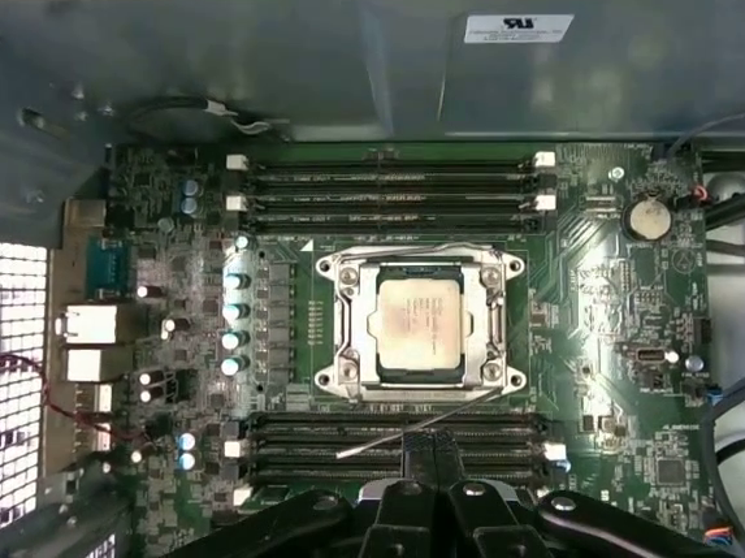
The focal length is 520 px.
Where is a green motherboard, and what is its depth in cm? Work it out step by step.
Location: (251, 246)
Endpoints: (136, 351), (708, 332)
Size in the image = √((708 - 136)² + (351 - 332)²) = 572 px
Physical size ≈ 28.2 cm
Depth = focal length · physical size / size in the image = 520 · 28.2 / 572 = 25.6 cm
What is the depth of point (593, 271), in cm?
25.5
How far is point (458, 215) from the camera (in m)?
0.257
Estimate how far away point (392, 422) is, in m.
0.249
